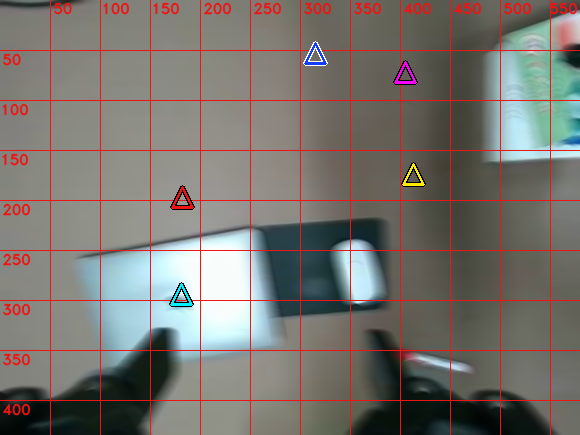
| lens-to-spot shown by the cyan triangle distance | 23.2 in |
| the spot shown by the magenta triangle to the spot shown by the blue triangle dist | 5.7 in |
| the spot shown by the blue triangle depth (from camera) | 21.4 in |
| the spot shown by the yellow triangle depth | 22.9 in |
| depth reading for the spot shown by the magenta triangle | 21.8 in |
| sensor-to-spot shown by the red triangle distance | 22.6 in |
